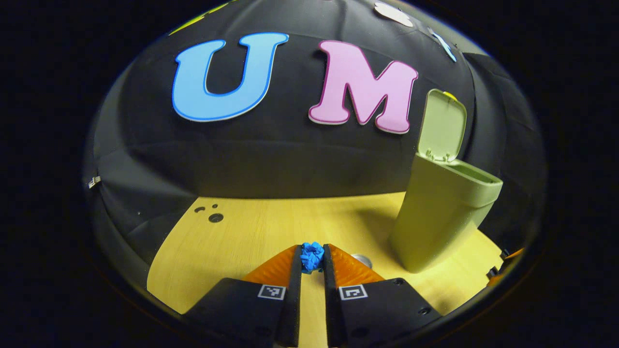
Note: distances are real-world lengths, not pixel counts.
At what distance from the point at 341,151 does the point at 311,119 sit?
14.8 centimetres

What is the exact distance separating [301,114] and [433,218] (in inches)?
16.58

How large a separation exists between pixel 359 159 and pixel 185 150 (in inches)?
22.54

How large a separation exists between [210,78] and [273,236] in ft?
1.739

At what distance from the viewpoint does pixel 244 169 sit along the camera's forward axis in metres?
0.457

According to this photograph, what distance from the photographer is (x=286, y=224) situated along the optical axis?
0.454 m

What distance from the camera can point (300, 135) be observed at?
419 millimetres

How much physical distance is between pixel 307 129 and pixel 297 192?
254mm

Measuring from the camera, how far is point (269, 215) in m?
0.492

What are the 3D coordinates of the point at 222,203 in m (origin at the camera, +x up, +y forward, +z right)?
(-0.106, 0.524, -0.335)

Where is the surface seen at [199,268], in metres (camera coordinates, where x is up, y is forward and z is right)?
(-0.241, 0.235, -0.260)

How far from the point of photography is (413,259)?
261 mm

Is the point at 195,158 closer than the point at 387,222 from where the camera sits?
Yes

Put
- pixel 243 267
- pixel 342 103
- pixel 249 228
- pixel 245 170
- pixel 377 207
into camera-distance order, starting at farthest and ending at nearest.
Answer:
pixel 377 207
pixel 245 170
pixel 249 228
pixel 342 103
pixel 243 267

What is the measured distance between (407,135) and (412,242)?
0.404m

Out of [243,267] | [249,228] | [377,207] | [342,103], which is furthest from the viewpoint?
[377,207]

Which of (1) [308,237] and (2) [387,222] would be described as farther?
(2) [387,222]

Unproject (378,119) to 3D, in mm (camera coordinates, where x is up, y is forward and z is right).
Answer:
(208, 413, 213)

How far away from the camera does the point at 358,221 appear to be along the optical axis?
49.0 cm

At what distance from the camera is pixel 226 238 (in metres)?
0.361

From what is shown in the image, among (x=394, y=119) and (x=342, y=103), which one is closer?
(x=342, y=103)

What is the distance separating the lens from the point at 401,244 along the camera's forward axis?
0.325 m

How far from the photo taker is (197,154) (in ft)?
1.261
